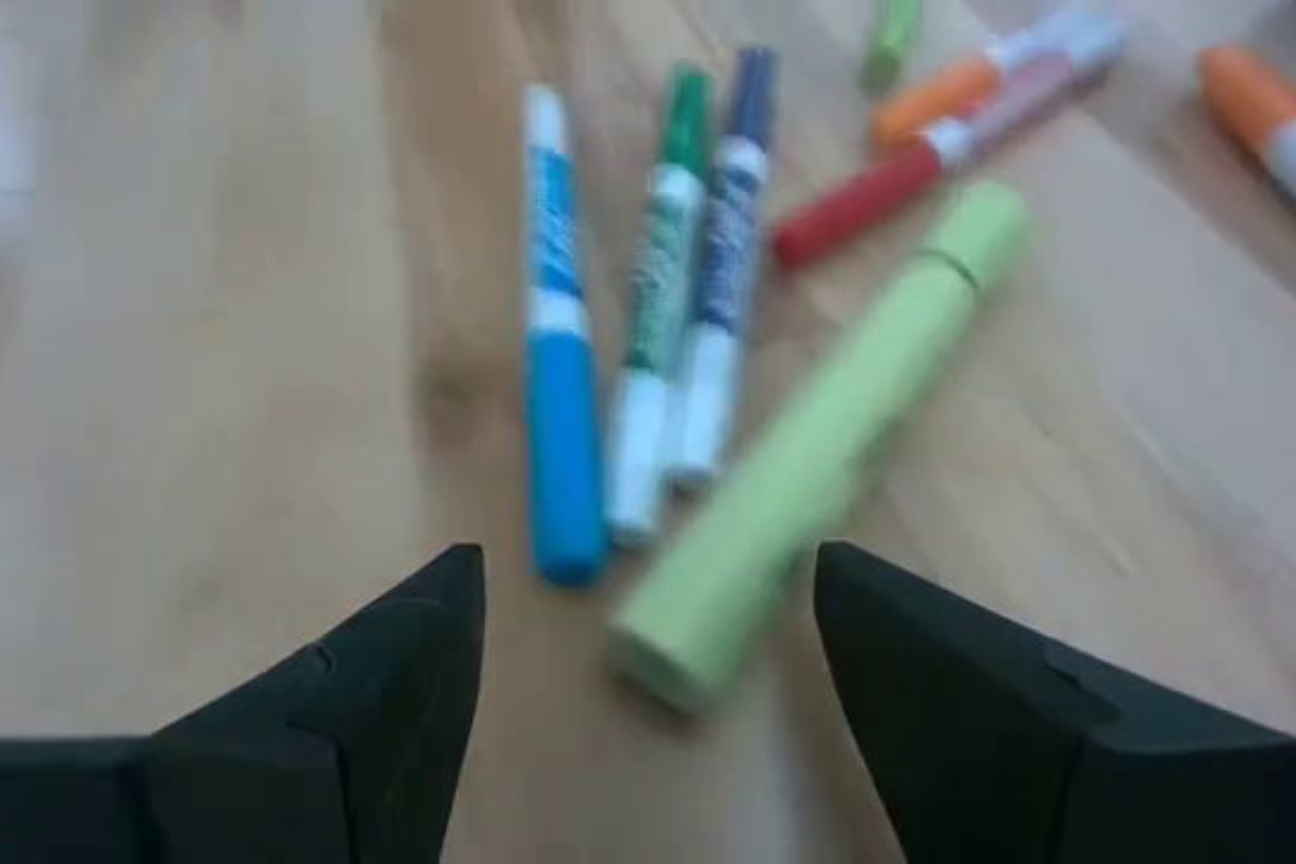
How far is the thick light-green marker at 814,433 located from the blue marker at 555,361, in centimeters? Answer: The distance is about 4.7 centimeters.
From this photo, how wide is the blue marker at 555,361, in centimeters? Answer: Somewhere near 1.2 centimeters.
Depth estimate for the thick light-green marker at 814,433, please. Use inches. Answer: Depth: 4.8 inches.
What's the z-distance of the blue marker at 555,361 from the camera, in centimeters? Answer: About 14.0 centimeters.
